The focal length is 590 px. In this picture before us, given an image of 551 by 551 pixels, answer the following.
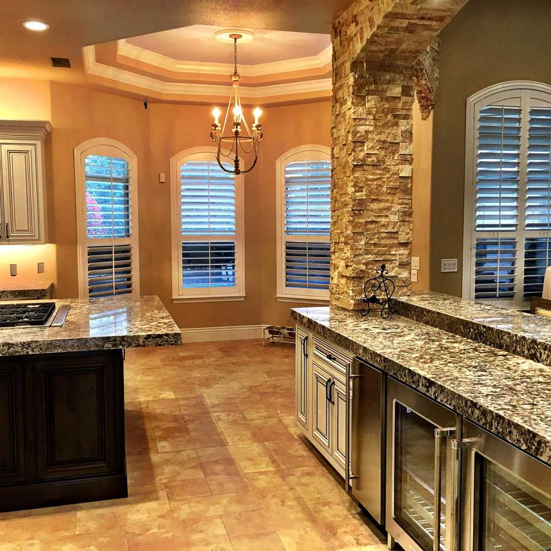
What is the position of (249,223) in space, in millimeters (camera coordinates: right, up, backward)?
(-322, 655, -7480)

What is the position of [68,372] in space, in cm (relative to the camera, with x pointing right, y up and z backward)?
(-112, -53, -321)

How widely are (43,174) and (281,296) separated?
3128mm

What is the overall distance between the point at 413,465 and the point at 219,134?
3984 mm

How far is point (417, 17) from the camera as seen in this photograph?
11.5ft

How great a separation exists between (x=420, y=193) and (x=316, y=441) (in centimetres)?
225

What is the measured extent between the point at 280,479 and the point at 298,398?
0.63 meters

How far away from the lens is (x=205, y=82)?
689 centimetres

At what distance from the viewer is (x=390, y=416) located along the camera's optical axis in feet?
8.71

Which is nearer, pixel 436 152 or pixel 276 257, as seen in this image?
pixel 436 152

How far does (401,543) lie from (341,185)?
2.33 m

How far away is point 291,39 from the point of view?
5820mm

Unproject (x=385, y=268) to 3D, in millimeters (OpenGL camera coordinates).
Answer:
(751, 51, -4039)

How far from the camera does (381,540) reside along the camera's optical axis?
9.45ft

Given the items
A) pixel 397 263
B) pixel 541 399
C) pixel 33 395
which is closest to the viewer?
pixel 541 399

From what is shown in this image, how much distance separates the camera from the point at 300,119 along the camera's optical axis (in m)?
7.12

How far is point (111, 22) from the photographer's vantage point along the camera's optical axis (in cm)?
433

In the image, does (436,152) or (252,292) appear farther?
(252,292)

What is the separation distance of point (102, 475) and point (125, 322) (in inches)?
33.8

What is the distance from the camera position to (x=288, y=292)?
743 centimetres

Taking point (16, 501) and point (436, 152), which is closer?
point (16, 501)

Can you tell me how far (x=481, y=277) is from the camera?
16.1 ft

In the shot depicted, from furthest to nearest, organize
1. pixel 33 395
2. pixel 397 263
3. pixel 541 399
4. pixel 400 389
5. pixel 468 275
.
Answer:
1. pixel 468 275
2. pixel 397 263
3. pixel 33 395
4. pixel 400 389
5. pixel 541 399
